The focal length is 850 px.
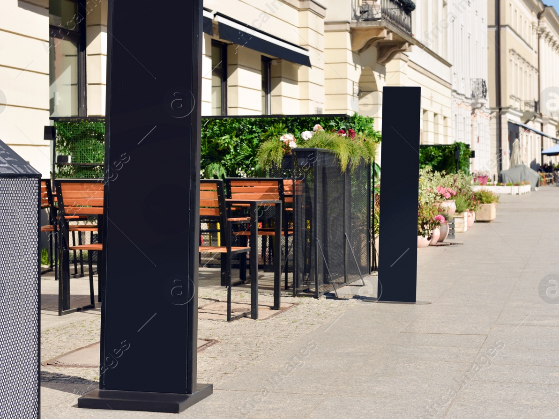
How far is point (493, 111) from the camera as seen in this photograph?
189ft

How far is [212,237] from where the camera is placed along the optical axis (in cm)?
1185

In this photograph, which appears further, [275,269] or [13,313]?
[275,269]

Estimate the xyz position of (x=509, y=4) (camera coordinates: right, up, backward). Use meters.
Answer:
(16.04, 14.31, -59.31)

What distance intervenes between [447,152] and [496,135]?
3396 cm

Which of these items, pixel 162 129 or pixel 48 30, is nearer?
pixel 162 129

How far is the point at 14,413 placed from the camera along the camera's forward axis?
14.4 ft

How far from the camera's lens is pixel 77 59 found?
13570 mm

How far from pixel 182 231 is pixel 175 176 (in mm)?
322

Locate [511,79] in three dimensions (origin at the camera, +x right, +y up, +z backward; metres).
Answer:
(16.25, 9.08, -59.59)

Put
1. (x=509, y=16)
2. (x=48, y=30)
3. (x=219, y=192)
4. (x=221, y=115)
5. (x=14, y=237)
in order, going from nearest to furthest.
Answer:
(x=14, y=237), (x=219, y=192), (x=48, y=30), (x=221, y=115), (x=509, y=16)

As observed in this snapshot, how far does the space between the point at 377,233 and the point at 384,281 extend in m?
4.09

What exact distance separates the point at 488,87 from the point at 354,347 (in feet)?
176

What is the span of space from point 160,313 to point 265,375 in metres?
1.11

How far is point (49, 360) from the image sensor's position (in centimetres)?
625

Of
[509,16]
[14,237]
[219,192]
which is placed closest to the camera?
[14,237]

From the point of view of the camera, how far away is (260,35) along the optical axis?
1803 cm

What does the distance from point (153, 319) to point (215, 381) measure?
85cm

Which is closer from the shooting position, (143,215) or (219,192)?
(143,215)

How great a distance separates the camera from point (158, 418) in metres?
4.79

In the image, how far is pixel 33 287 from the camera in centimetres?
446

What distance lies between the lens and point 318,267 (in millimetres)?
9492

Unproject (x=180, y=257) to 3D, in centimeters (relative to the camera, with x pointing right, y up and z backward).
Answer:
(-58, -28, -495)
